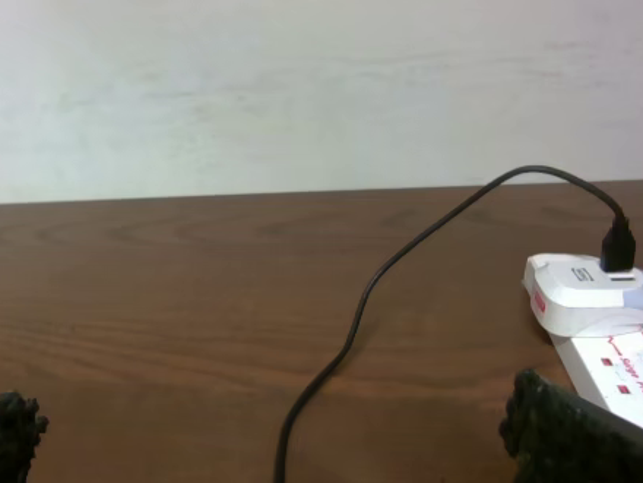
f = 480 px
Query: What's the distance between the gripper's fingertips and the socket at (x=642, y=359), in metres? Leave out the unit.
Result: 0.297
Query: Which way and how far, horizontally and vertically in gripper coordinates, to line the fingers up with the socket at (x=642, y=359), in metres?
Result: 0.229 to the right, then 0.102 down
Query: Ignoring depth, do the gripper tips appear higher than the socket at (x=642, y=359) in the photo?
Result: no
